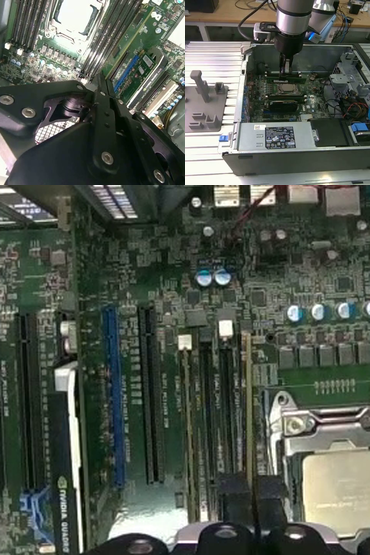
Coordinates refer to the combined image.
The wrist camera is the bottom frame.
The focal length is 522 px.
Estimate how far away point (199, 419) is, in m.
0.27
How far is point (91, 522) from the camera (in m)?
0.20
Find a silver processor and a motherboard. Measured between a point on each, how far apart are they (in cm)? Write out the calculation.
Silver processor: pixel (345, 487), depth ≈ 26.5 cm
Motherboard: pixel (324, 291), depth ≈ 27.4 cm
Difference in the image plane ≈ 10.0 cm
Depth difference = 27.4 - 26.5 = 0.9 cm
Total distance = √(difference in the image plane² + depth difference²) = √(10.0² + 0.9²) = 10.0 cm
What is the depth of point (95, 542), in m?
0.20
